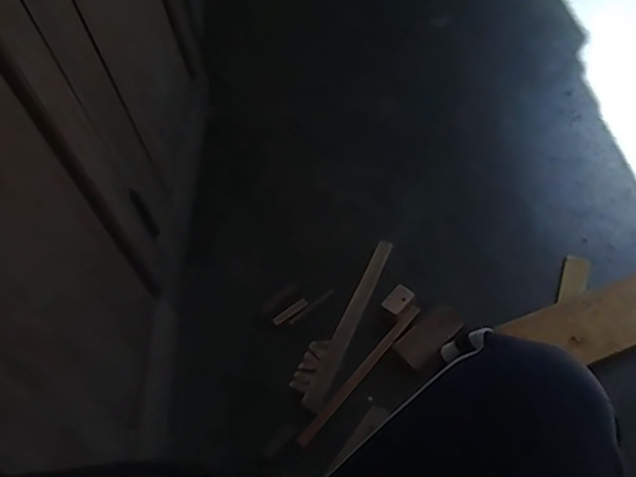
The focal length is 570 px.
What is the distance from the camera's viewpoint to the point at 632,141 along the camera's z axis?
1.207m

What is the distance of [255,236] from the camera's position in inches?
45.13

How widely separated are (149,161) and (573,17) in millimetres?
1097

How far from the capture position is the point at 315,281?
1067mm

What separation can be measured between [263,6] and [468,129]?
2.425 feet

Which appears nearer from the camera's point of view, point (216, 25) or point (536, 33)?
point (536, 33)

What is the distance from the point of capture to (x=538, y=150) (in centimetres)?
121.2

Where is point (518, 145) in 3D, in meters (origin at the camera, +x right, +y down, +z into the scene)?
(0.424, -0.196, 1.220)

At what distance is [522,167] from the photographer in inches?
47.20

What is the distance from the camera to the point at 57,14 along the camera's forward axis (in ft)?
2.389

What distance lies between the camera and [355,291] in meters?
1.055

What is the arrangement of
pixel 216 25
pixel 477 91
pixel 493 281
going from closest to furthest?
pixel 493 281 < pixel 477 91 < pixel 216 25

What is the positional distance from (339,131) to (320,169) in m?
0.097

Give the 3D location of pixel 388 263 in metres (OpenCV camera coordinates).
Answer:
(0.131, 0.047, 1.073)

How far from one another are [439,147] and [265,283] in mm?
485

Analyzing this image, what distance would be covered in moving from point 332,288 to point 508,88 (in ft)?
2.050

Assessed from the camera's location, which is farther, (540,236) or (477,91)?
(477,91)

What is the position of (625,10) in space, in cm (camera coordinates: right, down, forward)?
(77.4, -57.6, 146.1)

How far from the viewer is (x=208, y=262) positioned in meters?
1.097

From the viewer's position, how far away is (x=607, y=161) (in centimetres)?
118.9

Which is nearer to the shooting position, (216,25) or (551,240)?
(551,240)

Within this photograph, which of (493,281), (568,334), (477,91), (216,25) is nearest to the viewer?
(568,334)

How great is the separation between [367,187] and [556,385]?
81.2cm
